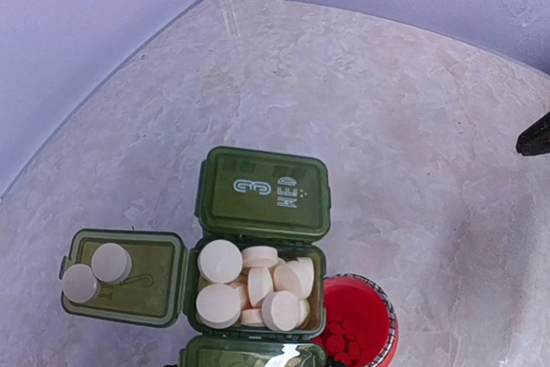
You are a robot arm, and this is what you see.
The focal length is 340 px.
A gripper closing on the white pill @ column 220, row 259 needs an opening of about 12 mm.
In camera coordinates, the white pill @ column 220, row 259 has a depth of 92 mm.
